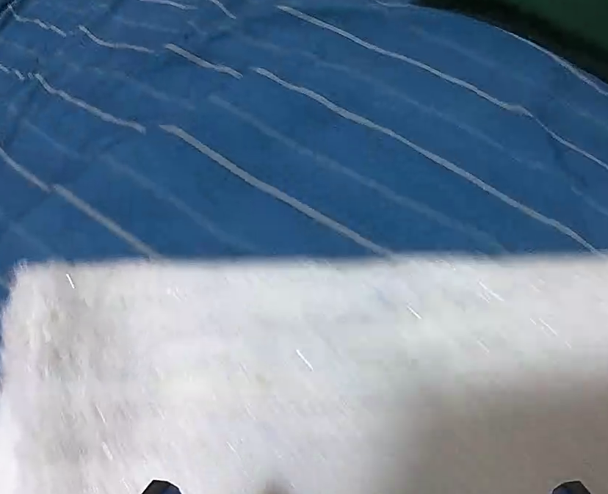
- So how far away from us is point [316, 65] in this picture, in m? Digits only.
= 0.281
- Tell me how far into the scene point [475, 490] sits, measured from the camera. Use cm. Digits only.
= 14.6
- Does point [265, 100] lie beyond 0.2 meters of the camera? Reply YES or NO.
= YES
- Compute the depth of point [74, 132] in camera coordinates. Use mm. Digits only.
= 292
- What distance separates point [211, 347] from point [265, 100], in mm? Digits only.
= 158
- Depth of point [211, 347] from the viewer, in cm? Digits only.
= 18.8
